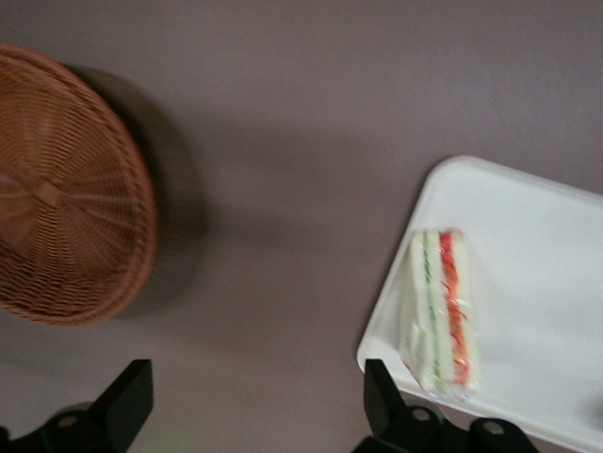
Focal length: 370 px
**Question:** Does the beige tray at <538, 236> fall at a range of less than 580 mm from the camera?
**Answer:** Yes.

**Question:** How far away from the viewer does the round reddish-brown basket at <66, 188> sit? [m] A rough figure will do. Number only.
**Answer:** 0.40

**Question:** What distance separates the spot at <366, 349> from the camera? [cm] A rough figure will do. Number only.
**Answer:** 41

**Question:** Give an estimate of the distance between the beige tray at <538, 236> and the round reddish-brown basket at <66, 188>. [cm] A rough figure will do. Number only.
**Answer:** 49

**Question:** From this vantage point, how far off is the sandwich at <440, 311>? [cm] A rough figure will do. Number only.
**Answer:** 37

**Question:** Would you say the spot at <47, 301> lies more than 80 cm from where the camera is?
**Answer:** No.

